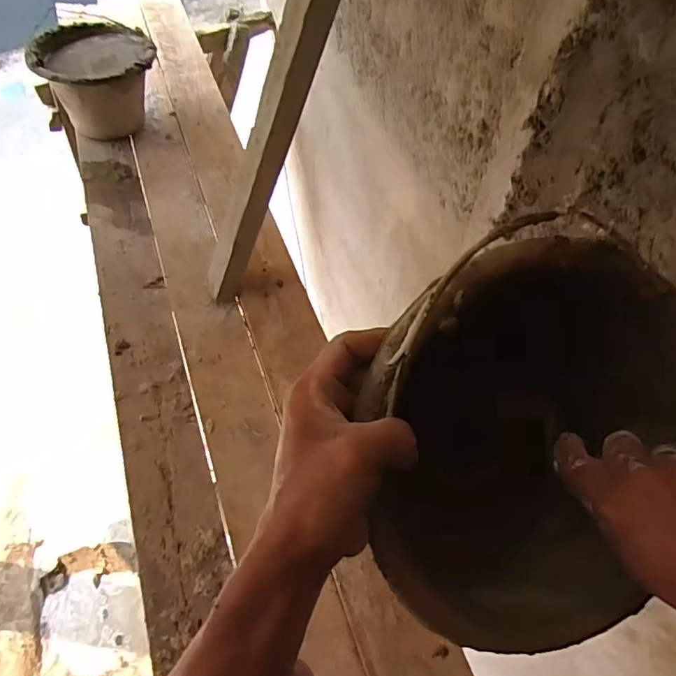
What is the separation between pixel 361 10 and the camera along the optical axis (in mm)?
1134

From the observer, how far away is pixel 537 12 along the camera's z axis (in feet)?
2.213

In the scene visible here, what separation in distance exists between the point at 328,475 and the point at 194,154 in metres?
1.088

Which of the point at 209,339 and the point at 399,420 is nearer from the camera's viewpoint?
the point at 399,420

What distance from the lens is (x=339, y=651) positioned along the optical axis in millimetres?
603

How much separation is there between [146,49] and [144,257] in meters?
0.473

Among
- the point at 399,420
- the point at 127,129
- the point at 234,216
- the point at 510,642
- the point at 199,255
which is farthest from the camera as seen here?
the point at 127,129

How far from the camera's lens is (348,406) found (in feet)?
0.965

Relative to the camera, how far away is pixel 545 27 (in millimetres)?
665

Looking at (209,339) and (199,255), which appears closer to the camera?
(209,339)

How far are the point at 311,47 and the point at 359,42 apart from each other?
0.613 m

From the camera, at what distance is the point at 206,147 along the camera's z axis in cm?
117.3

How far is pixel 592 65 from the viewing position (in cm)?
62.4

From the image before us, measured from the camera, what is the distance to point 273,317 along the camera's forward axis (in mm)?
913

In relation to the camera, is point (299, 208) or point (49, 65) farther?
point (299, 208)

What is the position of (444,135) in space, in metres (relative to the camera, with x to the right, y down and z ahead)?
(0.188, -0.358, 0.969)

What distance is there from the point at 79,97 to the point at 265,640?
3.888 feet

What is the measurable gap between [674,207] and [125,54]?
3.529 ft

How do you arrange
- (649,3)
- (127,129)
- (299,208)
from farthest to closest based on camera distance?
(299,208)
(127,129)
(649,3)

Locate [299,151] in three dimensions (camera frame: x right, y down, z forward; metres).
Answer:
(-0.135, -0.628, 1.840)

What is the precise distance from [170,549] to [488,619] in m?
0.486

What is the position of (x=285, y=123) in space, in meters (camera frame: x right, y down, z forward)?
(-0.070, -0.281, 0.718)

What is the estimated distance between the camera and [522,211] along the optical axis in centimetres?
81.2
